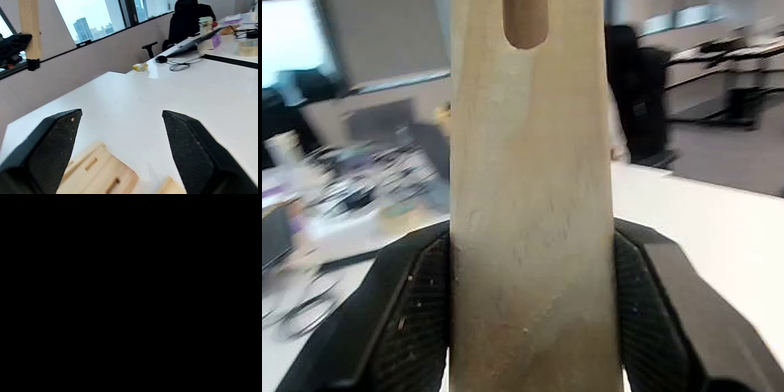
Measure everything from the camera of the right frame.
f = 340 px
Looking through the camera, the slotted leg at (531, 136) is about 0.080 m away.
Of the two, point (528, 119) and point (397, 177), the one nearest the camera is point (528, 119).
Point (457, 285) sits 0.078 m from the camera.
The camera sees point (396, 293) at a depth of 0.062 m.
Along the camera's viewing axis, point (539, 262) is 0.077 m out.
Looking through the camera, point (657, 323) is about 0.060 m away.
